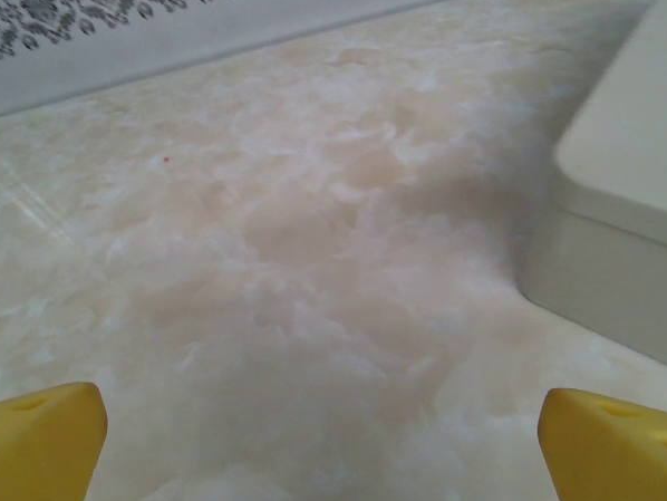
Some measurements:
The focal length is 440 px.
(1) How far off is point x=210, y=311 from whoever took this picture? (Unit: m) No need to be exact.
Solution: 0.24 m
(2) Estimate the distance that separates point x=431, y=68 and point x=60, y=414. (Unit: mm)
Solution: 345 mm
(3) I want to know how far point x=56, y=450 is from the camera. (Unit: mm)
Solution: 77 mm
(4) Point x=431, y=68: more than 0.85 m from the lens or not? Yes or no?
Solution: no
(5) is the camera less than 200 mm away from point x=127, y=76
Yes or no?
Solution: no
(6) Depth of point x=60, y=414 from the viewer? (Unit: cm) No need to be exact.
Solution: 8 cm
